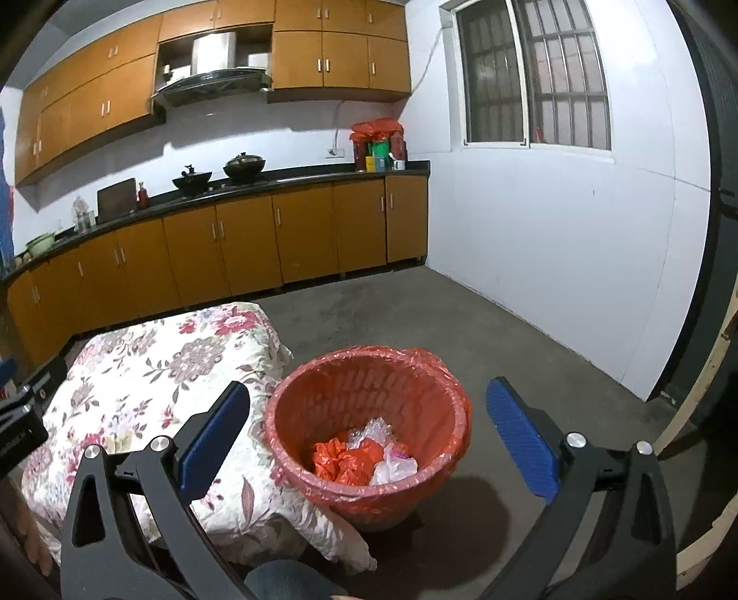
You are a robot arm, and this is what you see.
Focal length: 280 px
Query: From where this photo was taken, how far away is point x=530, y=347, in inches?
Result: 49.6 in
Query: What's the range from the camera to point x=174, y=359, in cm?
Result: 47.5 cm
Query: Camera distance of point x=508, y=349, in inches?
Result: 49.8 in
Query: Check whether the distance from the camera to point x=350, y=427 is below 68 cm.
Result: Yes
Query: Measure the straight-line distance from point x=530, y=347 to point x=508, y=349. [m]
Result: 0.135 m
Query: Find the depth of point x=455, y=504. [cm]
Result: 61.1 cm
